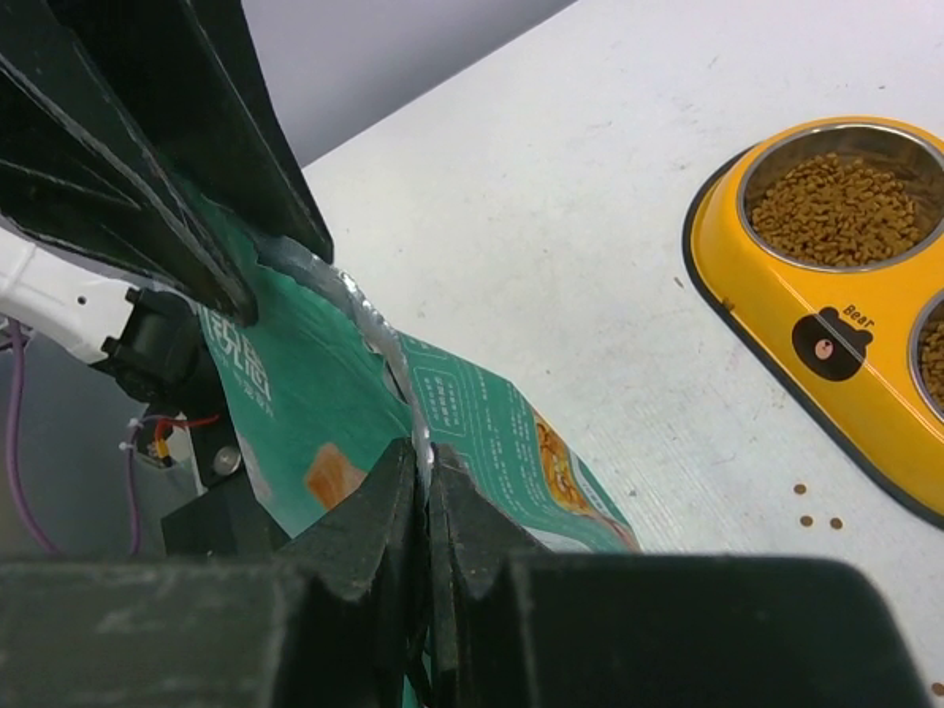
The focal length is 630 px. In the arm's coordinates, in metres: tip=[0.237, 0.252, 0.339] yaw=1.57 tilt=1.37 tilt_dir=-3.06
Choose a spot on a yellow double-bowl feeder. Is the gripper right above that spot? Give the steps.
Yellow double-bowl feeder: at (837, 331)
Going straight down, the gripper lands at: (421, 456)
Gap right in the image ≈ 0.187 m
Gap up in the image ≈ 0.171 m
Image right, in the arm's axes = (cos(yaw), sin(yaw)) = (cos(1.57), sin(1.57)) = (0.001, 1.000)
Image up, in the arm's axes = (-sin(yaw), cos(yaw)) = (-1.000, 0.001)
Move = gap right · image right + gap up · image up = 0.187 · (0.001, 1.000) + 0.171 · (-1.000, 0.001) = (-0.171, 0.187) m
Target = tip + move = (0.237, 0.252) + (-0.171, 0.187) = (0.066, 0.439) m
Length of the move = √((-0.171)² + 0.187²) = 0.253 m
Lined up (within 0.02 m)? 0.253 ≥ 0.02, so no
